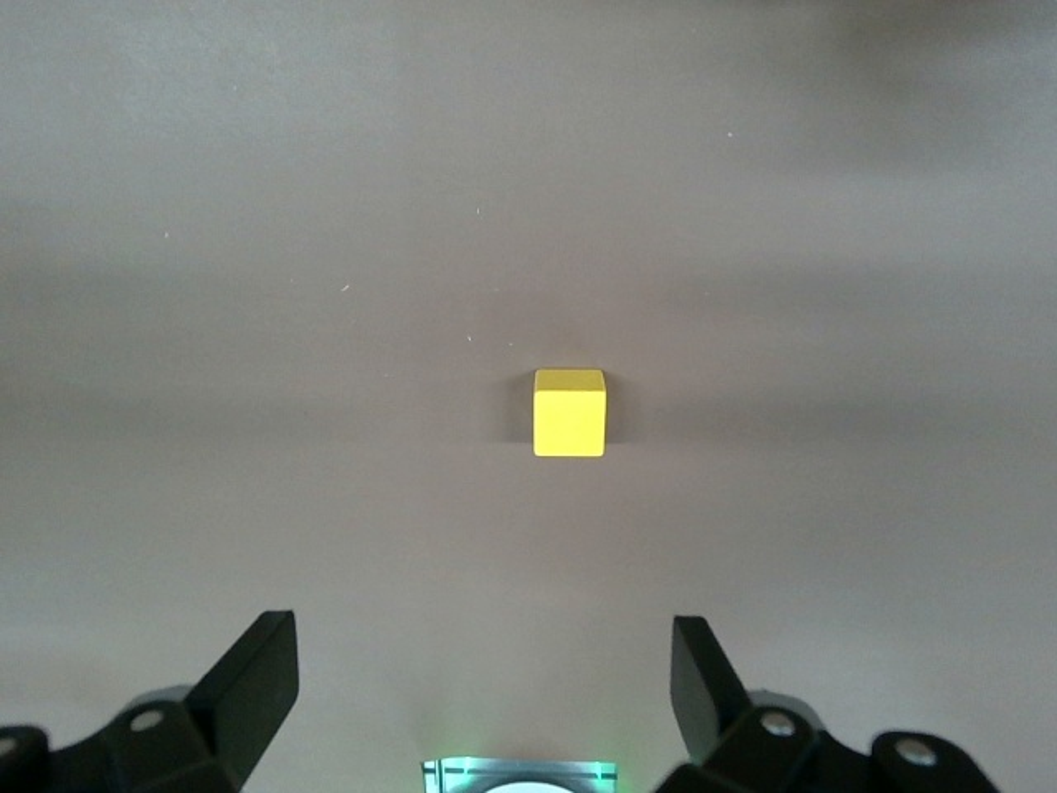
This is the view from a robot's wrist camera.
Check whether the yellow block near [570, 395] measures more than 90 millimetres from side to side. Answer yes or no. No
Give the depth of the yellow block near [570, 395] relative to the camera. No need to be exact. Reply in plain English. The camera sees the yellow block near [570, 395] at a depth of 17 inches.
